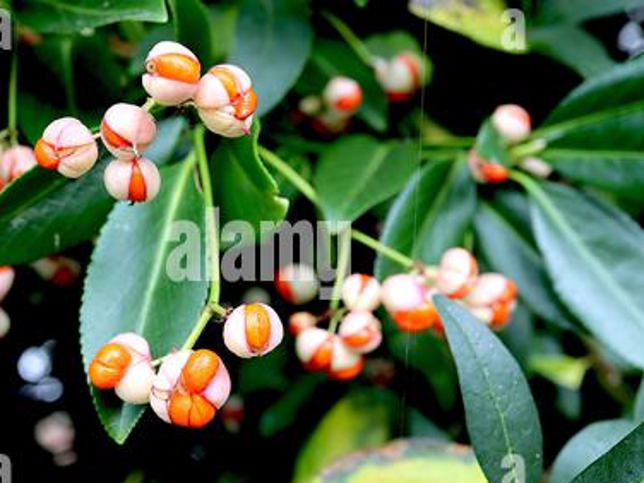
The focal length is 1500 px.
[request] Determine the distance from the green leaf at pixel 144,283 to the cluster of seed capsule at pixel 139,124.
1: 0.3cm 2: 1.5cm 3: 3.3cm 4: 0.7cm
[reply] 3
[request] Grasp planning: width of the seed capsule at pixel 190,387?
[reply] 0.9cm
[request] Say how far the seed capsule at pixel 190,387 is from the white seed capsule at pixel 252,331.
[reply] 1.1cm
[request] Sanity check: how long is the green stem at pixel 209,242 really?
1: 1.9cm 2: 3.0cm 3: 7.1cm 4: 4.6cm
[reply] 2
[request] Grasp planning: width of the green leaf at pixel 144,283?
1: 7.6cm 2: 1.7cm 3: 3.6cm
[reply] 2
